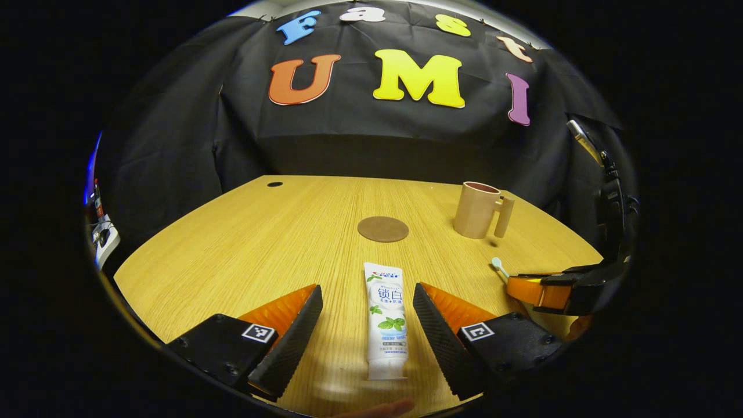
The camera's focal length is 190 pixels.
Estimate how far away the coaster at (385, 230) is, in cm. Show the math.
Physical size ≈ 9.3 cm
Edges: (357, 229), (408, 229)
Apparent size = 408 − 357 = 51 px
Distance = focal length × physical size / apparent size = 190 × 9.3 / 51 = 34.6 cm
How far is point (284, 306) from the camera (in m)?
0.102
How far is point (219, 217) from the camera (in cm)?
31.9
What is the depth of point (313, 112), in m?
0.545
